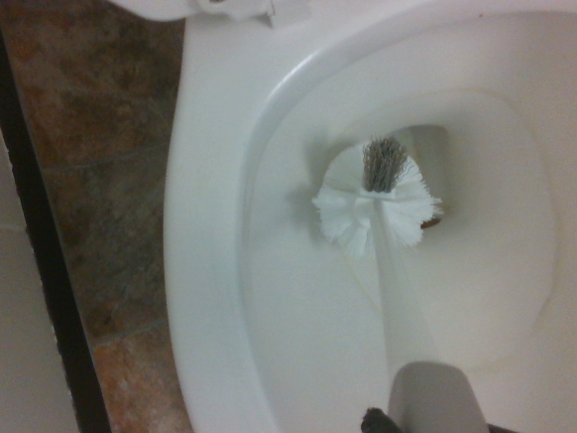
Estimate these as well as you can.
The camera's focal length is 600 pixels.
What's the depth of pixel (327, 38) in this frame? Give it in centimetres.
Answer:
30.9
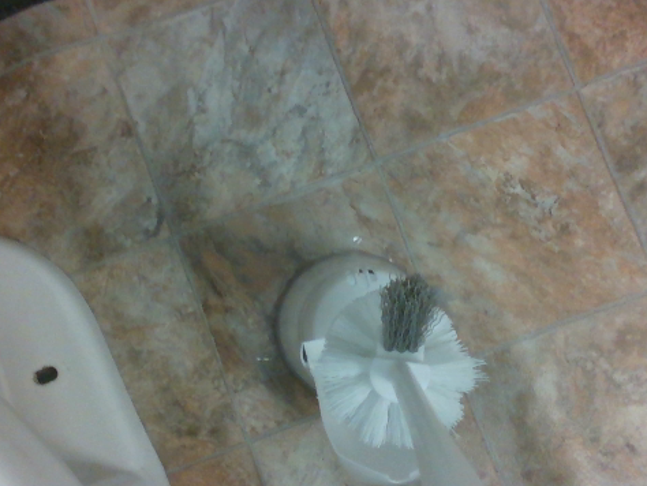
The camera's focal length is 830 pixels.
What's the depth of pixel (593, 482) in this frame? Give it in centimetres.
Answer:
73.9
